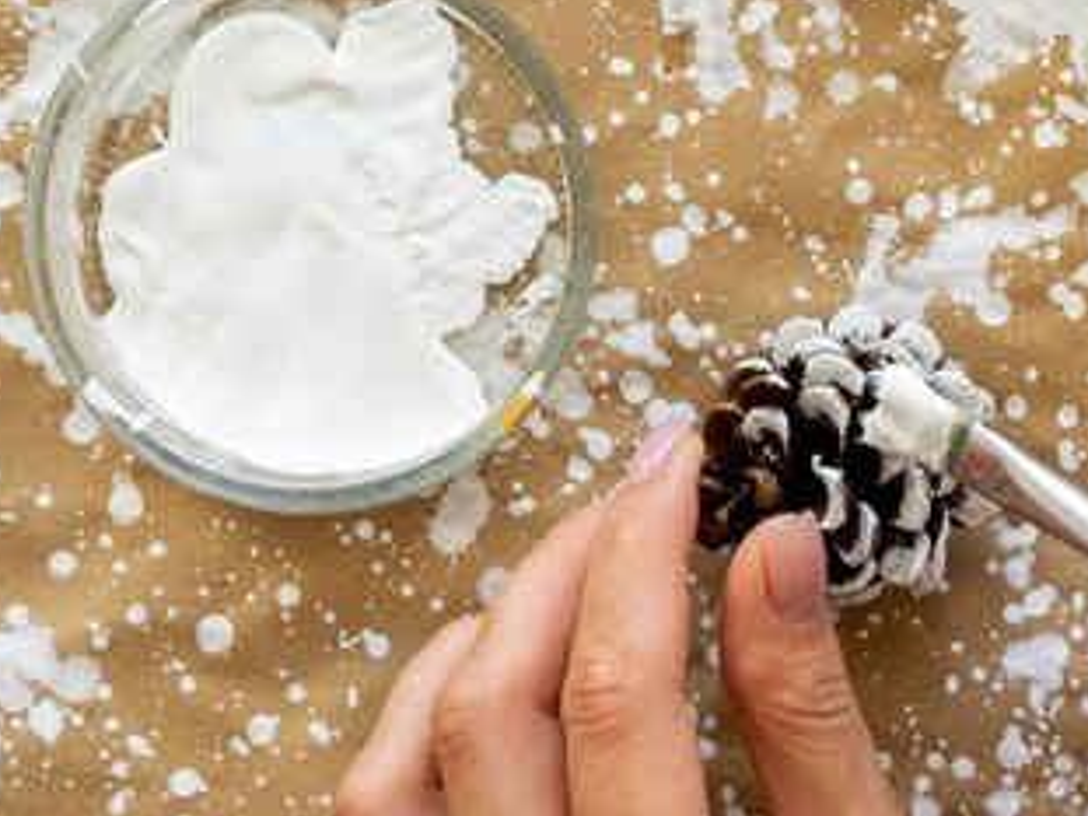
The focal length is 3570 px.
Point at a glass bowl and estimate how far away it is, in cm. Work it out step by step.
Location: (138, 124)
Opposite edges: (33, 152), (592, 264)
Span in the image = √((592 − 33)² + (264 − 152)²) = 570 px
Physical span ≈ 8.9 cm
Distance = focal length × physical span ÷ span in the image = 3570 × 8.9 ÷ 570 = 55.7 cm
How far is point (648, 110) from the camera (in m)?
0.561
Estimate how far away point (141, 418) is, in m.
0.554
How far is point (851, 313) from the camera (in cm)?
54.8
